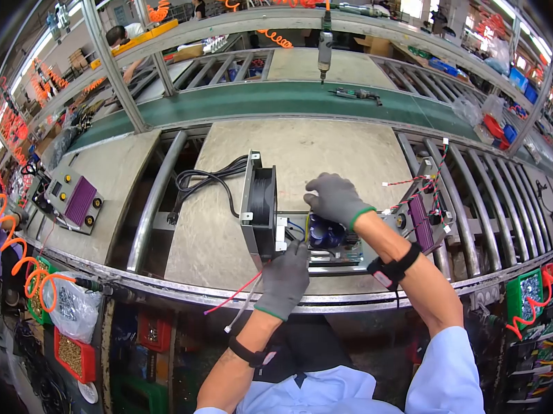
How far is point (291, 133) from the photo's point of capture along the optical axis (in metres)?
0.690

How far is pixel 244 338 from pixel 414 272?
0.298m

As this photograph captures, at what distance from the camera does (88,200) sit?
1.665ft

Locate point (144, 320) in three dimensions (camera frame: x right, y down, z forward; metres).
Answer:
(-0.562, 0.478, 0.678)

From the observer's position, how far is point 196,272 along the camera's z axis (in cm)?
47.2

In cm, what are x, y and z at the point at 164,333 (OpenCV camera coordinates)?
(-45.7, 50.9, 66.1)

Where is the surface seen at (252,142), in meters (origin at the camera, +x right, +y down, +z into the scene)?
(-0.080, -0.212, 0.675)

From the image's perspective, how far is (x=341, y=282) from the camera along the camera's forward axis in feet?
1.428

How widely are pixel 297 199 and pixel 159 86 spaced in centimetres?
123.4

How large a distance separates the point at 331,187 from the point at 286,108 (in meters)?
0.586

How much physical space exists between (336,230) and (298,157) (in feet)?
0.980

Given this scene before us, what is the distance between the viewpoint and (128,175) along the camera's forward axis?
66.9 cm

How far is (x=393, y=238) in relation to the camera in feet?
0.981

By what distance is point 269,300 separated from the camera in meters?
0.344

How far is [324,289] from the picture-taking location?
0.429 m

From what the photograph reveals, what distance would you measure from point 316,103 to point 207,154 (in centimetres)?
49.7

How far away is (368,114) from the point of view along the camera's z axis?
2.480ft

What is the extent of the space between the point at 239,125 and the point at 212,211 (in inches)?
14.13
